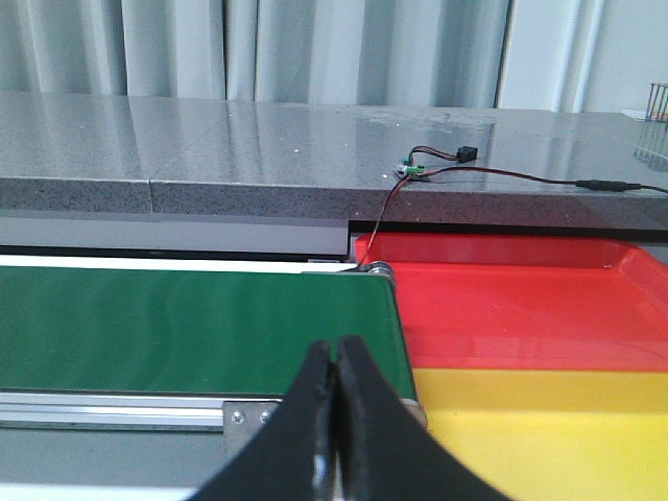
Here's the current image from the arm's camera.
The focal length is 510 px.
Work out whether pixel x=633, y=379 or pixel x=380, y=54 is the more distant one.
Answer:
pixel x=380, y=54
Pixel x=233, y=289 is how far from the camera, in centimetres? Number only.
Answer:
39.8
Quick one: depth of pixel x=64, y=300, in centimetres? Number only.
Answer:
37.9
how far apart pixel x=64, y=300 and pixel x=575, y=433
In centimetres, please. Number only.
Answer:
37.6
